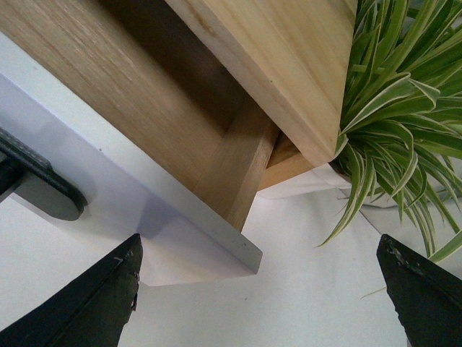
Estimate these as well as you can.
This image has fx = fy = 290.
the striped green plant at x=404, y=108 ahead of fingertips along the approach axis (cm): 15.7
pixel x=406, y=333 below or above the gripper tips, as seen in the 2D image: below
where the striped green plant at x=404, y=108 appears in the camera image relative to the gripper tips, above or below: above
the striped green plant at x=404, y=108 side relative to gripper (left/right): right
